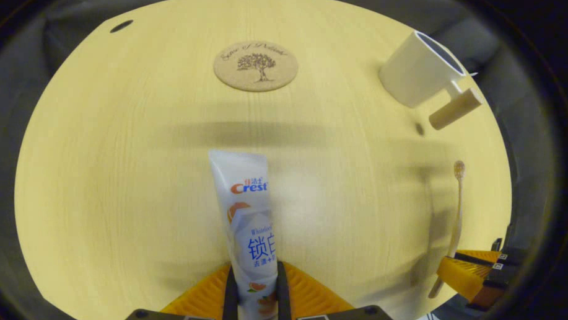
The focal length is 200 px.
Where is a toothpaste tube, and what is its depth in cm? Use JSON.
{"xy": [246, 221], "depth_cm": 10.4}
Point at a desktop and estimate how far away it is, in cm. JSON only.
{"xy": [121, 196], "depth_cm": 14.8}
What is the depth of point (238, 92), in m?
0.178
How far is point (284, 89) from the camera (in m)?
0.182
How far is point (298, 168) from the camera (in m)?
0.163
